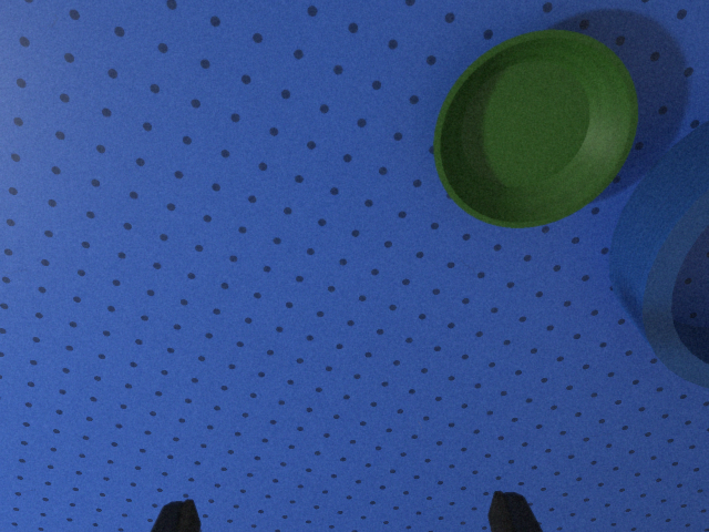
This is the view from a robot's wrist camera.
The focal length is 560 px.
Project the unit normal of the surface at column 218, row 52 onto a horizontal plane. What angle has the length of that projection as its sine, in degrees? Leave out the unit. 0
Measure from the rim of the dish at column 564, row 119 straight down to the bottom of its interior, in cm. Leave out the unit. 0.9
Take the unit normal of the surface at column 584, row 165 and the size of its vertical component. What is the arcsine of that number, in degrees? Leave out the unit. 42
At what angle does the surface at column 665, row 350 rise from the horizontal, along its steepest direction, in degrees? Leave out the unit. 0
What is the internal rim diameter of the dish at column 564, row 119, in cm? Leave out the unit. 5.0
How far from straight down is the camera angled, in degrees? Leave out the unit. 32
